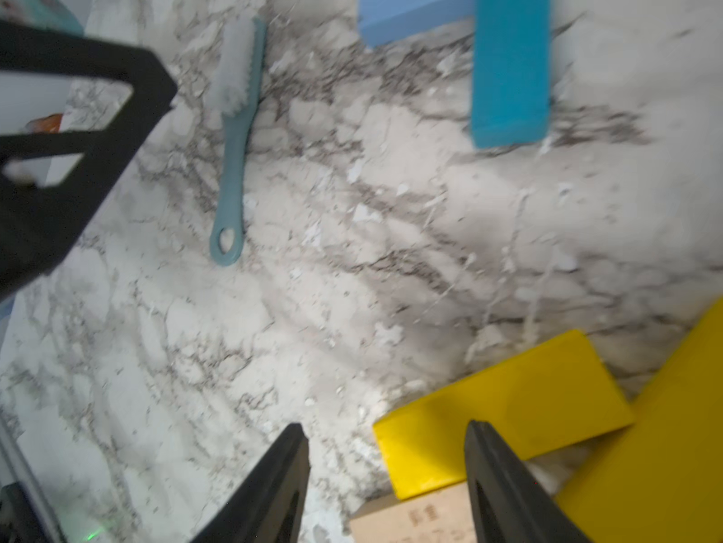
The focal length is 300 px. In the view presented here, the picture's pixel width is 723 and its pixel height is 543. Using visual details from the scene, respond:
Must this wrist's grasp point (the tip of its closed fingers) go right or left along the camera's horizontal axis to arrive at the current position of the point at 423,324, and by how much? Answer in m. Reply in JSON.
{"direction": "right", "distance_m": 0.023}

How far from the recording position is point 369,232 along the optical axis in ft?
0.527

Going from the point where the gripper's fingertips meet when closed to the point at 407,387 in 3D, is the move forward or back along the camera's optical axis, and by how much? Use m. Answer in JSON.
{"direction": "forward", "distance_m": 0.048}

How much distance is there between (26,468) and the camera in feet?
1.077

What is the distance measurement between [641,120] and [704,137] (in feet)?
0.064

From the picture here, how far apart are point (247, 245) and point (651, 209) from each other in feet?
0.677

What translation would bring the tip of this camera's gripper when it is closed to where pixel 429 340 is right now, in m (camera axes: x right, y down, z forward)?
(0.026, -0.020, 0.045)

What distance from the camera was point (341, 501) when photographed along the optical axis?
6.12 inches

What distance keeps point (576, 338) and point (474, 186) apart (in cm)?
7.1

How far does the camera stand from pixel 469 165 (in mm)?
137

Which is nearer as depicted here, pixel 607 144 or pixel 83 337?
pixel 607 144

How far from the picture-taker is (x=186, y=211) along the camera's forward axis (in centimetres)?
24.2

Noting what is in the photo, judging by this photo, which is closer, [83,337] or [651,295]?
[651,295]

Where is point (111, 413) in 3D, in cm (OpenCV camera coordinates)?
(-20.8, 11.0, 26.6)

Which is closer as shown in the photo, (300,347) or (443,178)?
(443,178)

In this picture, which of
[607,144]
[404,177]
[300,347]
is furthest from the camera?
[300,347]

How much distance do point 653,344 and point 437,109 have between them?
0.416ft

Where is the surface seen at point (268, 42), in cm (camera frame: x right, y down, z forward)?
(-6.4, -14.7, 21.3)

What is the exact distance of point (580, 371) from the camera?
0.325ft

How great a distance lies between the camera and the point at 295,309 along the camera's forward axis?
0.592 ft

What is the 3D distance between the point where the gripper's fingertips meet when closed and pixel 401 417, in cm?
3.6

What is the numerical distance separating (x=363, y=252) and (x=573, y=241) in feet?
0.311

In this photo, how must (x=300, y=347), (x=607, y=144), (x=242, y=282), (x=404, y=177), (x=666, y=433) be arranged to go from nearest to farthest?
(x=666, y=433) → (x=607, y=144) → (x=404, y=177) → (x=300, y=347) → (x=242, y=282)

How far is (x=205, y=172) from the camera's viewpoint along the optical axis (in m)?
0.234

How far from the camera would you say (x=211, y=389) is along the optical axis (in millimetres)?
209

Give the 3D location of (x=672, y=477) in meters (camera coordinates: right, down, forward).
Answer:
(0.096, 0.059, 0.088)

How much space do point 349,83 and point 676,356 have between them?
187 millimetres
